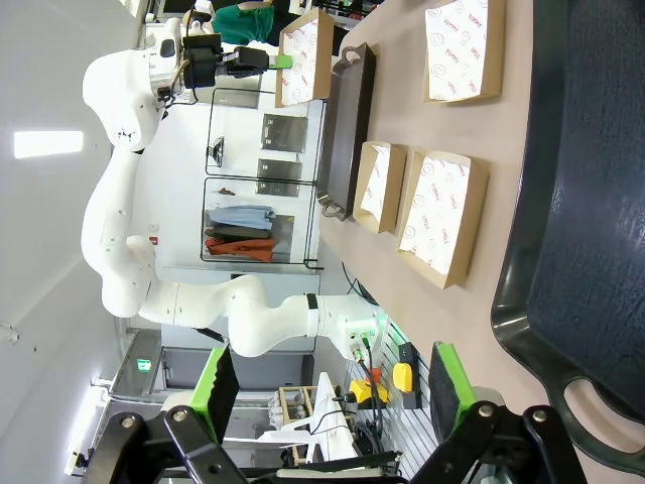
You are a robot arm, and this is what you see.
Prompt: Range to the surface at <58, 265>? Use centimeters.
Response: 251.8 cm.

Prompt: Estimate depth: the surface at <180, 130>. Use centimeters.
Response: 391.5 cm.

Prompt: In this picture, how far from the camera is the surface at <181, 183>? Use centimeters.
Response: 402.4 cm.

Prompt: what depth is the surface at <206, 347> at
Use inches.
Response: 173.4 in.

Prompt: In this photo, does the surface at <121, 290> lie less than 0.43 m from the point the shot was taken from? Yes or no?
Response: No.

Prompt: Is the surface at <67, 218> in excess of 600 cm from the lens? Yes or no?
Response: No.

